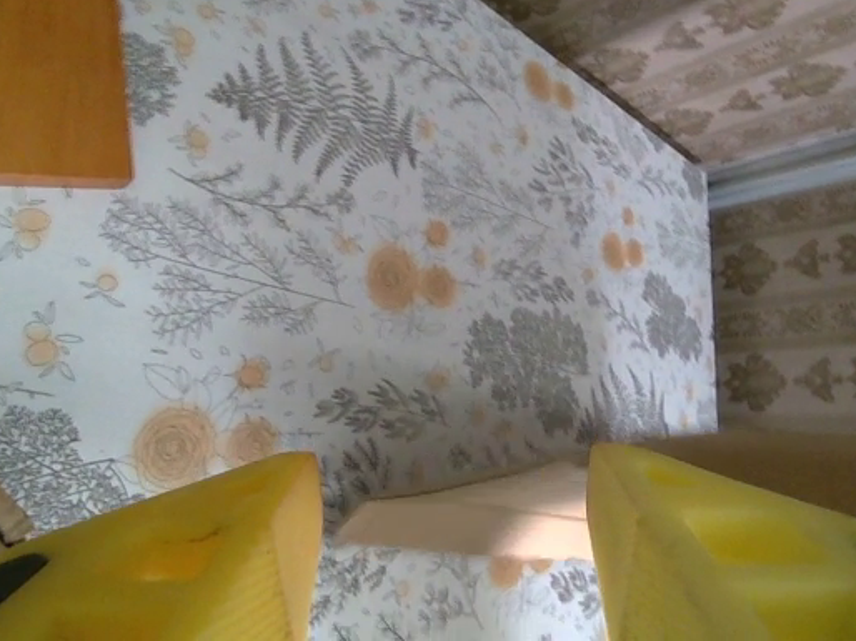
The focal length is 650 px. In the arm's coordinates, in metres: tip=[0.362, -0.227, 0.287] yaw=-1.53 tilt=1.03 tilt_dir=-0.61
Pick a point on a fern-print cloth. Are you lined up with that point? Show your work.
Fern-print cloth: at (392, 250)
Where the gripper would land if lowered straight down: (10, 459)
Gap right in the image ≈ 0.205 m
Gap up in the image ≈ 0.132 m
Image right, in the arm's axes = (cos(yaw), sin(yaw)) = (cos(-1.53), sin(-1.53)) = (0.041, -0.999)
Image up, in the arm's axes = (-sin(yaw), cos(yaw)) = (0.999, 0.041)
Move = gap right × image right + gap up × image up = 0.205 × (0.041, -0.999) + 0.132 × (0.999, 0.041) = (0.140, -0.199) m
Goal = tip + move = (0.362, -0.227) + (0.140, -0.199) = (0.502, -0.426) m
Distance to move = √(0.140² + (-0.199)²) = 0.243 m
Lined up (within 0.02 m)? 0.243 ≥ 0.02, so no
